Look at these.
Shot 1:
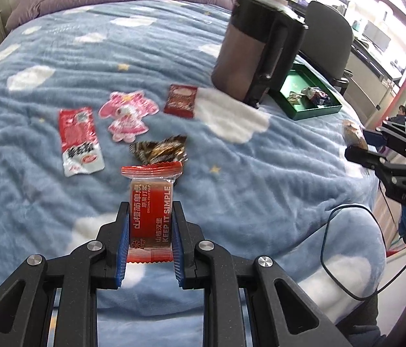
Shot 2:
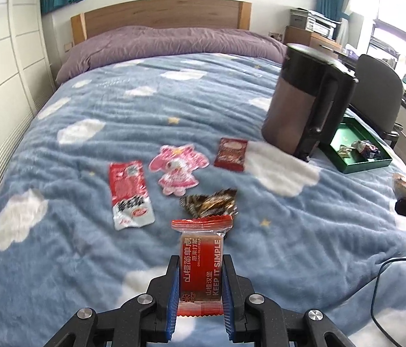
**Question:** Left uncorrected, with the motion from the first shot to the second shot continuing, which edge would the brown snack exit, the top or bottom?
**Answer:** Bottom

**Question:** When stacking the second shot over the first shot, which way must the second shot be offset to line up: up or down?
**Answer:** Up

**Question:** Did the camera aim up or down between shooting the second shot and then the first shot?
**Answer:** Down

